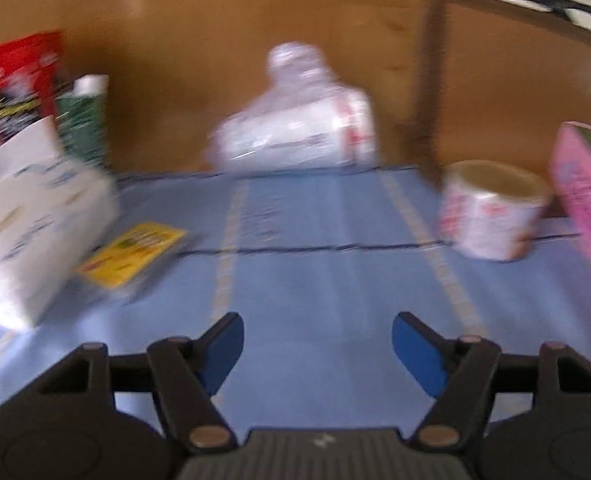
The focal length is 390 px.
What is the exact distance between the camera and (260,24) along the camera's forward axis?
410 mm

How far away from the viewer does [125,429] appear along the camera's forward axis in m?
0.059

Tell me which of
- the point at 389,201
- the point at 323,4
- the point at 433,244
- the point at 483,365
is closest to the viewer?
the point at 483,365

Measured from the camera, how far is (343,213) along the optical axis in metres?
0.342

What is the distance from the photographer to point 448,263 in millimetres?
275

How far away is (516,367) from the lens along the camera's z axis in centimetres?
8.3

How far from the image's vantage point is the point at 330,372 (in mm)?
198

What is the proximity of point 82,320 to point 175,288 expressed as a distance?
0.229ft

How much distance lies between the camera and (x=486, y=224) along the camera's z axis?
0.861 ft

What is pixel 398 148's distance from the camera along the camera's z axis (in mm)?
478

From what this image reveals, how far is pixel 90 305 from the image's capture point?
23.7 cm

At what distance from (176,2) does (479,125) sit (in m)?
0.412

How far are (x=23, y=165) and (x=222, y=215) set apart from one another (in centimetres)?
18.1

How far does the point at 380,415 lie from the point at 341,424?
20mm

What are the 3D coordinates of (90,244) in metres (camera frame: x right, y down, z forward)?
(-0.168, 0.005, 0.285)

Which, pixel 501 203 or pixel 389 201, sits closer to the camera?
pixel 501 203

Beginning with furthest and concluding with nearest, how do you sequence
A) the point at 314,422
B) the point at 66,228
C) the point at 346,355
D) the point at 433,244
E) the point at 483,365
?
the point at 433,244 > the point at 66,228 > the point at 346,355 > the point at 314,422 > the point at 483,365

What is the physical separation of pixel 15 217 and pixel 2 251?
3.0 centimetres

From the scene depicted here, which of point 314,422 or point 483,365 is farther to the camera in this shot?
point 314,422

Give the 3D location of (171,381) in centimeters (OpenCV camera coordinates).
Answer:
(-2.7, 3.1, 7.8)

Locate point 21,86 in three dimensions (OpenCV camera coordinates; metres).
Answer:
(-0.281, -0.151, 0.294)

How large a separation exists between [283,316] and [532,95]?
457 millimetres
